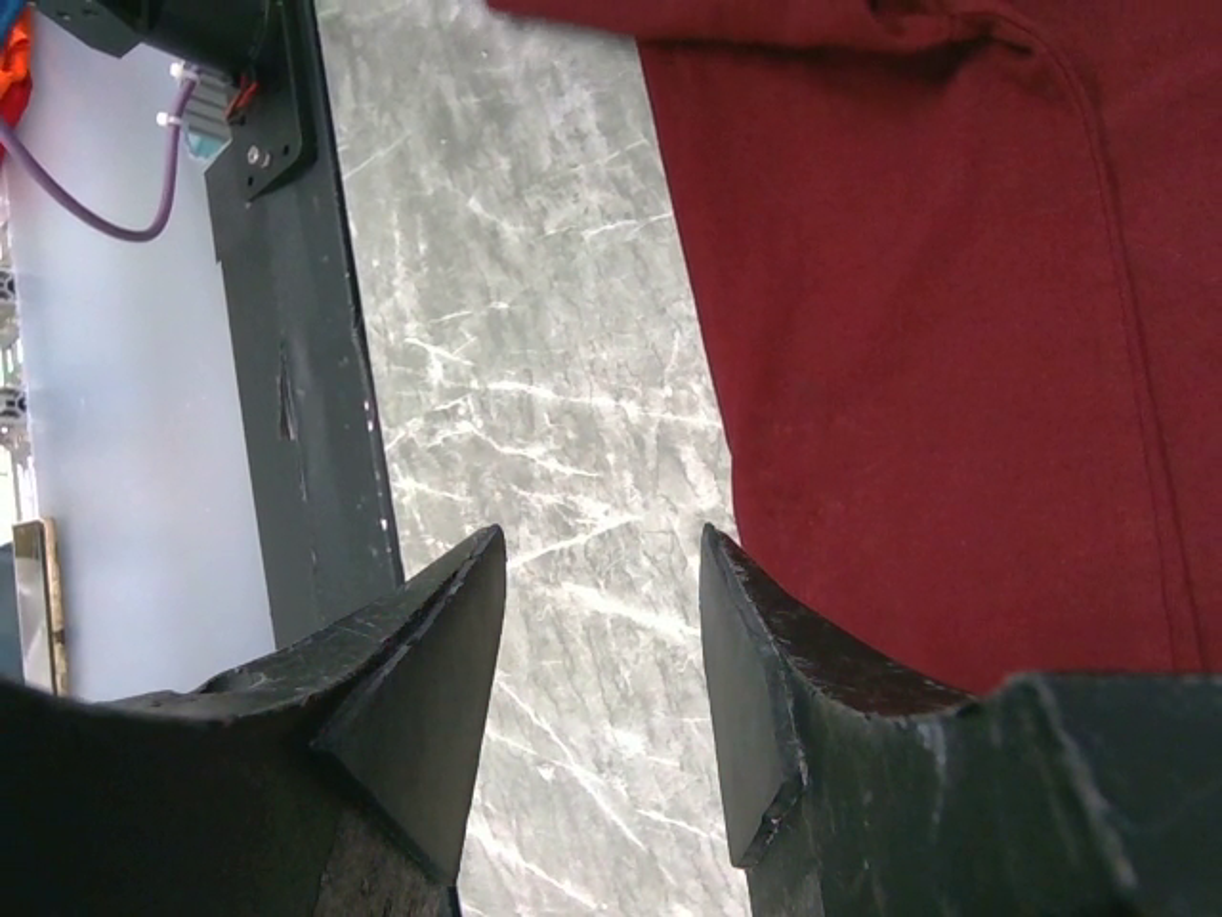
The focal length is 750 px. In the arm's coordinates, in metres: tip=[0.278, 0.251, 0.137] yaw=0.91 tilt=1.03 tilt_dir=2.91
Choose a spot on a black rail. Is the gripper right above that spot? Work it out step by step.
Black rail: at (308, 383)
Going straight down, the gripper lands at: (823, 517)
Error right in the picture ≈ -0.300 m
Error up in the picture ≈ 0.065 m
Picture right, in the arm's axes = (cos(yaw), sin(yaw)) = (cos(0.91), sin(0.91)) = (0.614, 0.790)
Picture up, in the arm's axes = (-sin(yaw), cos(yaw)) = (-0.790, 0.614)
Move = error right · picture right + error up · picture up = -0.300 · (0.614, 0.790) + 0.065 · (-0.790, 0.614) = (-0.236, -0.197) m
Goal = tip + move = (0.278, 0.251) + (-0.236, -0.197) = (0.042, 0.054) m
Length of the move = √((-0.236)² + (-0.197)²) = 0.307 m
Lined up (within 0.02 m)? 0.307 ≥ 0.02, so no
